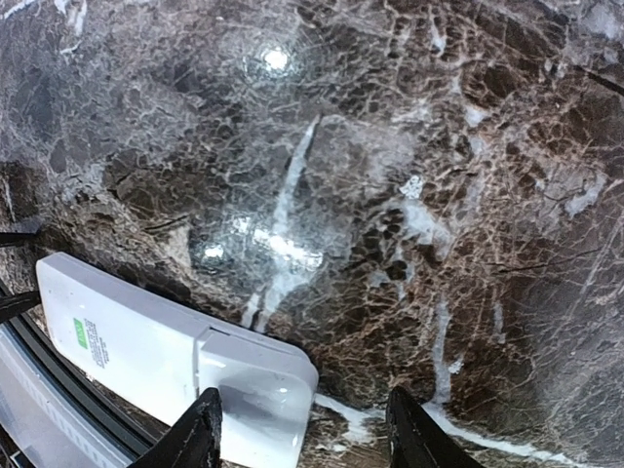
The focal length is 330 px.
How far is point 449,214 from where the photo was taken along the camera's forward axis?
0.262 feet

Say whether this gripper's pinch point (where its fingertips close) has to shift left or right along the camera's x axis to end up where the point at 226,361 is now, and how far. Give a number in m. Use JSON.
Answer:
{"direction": "left", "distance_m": 0.023}

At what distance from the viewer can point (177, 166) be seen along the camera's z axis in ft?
0.339

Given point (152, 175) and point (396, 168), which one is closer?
point (396, 168)

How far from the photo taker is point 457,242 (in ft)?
0.265

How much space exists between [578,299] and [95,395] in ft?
0.815

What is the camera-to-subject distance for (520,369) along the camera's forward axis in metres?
0.081

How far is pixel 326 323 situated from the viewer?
0.324 ft

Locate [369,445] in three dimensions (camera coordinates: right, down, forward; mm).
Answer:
(25, 78, 106)

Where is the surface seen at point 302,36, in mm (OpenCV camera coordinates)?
(0, -54, 81)

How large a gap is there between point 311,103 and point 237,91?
23mm

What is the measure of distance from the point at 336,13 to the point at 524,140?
59 millimetres

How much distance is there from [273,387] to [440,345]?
0.051 metres

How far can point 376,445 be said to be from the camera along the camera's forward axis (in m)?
0.104

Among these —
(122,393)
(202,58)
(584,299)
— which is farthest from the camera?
(122,393)

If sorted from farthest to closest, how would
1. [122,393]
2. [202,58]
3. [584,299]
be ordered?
[122,393] → [202,58] → [584,299]

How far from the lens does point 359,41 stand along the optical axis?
76mm

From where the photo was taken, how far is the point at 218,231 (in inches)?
4.09

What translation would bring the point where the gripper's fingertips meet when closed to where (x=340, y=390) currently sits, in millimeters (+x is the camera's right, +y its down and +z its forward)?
(12, 0, 10)

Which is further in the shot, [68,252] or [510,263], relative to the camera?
[68,252]

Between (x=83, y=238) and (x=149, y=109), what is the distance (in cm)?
7.1

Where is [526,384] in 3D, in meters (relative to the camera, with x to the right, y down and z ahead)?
(0.070, 0.047, 0.081)

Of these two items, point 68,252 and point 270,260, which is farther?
point 68,252

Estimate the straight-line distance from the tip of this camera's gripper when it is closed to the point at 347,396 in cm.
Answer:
1.8

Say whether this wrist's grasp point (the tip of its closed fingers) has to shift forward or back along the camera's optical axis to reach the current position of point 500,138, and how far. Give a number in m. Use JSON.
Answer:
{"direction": "back", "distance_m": 0.023}

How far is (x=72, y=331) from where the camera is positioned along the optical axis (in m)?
0.124

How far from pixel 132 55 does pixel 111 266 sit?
87 mm
